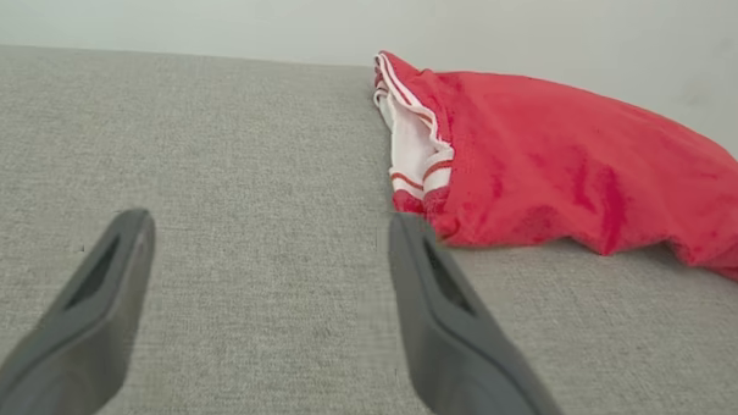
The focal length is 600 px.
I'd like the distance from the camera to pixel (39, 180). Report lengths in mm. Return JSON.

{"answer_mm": 260}

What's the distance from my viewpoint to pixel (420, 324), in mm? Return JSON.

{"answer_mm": 89}

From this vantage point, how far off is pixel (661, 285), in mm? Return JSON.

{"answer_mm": 308}

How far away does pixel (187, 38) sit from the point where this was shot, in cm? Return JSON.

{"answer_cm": 60.4}

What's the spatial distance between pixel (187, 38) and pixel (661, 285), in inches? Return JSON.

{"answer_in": 19.2}

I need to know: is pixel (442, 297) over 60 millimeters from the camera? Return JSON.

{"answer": true}

